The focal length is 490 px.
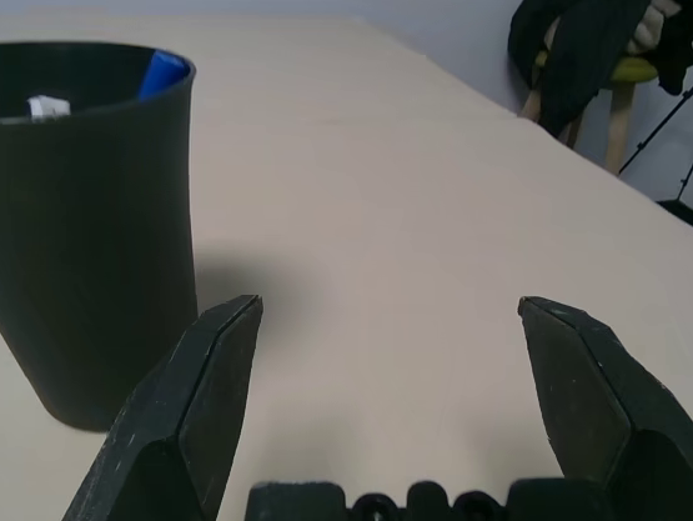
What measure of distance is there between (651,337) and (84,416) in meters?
0.245

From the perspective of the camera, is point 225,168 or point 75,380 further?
point 225,168

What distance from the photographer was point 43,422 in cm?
17.2

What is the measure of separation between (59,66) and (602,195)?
1.156 ft

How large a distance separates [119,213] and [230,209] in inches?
7.42

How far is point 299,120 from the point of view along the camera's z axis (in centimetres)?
46.4

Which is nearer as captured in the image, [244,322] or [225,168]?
[244,322]

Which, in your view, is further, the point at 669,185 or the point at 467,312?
the point at 669,185

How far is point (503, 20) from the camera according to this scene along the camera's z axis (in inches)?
60.99

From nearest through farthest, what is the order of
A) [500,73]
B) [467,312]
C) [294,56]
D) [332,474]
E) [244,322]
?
1. [244,322]
2. [332,474]
3. [467,312]
4. [294,56]
5. [500,73]

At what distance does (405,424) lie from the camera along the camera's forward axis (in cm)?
18.3

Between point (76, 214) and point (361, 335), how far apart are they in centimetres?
13.4

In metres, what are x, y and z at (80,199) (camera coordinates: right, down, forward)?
(-0.064, -0.015, 0.118)

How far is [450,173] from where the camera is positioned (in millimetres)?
384

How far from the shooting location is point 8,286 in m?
0.131

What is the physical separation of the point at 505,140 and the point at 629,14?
1072 millimetres

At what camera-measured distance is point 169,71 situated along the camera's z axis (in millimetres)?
147

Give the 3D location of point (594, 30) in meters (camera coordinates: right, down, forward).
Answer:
(0.615, -0.568, 1.233)

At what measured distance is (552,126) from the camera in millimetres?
1329

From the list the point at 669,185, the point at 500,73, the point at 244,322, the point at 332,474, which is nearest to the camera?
the point at 244,322

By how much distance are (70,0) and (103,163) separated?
1437mm

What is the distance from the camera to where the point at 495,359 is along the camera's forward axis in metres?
0.216

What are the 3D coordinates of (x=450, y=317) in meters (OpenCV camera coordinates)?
(0.050, 0.028, 0.237)
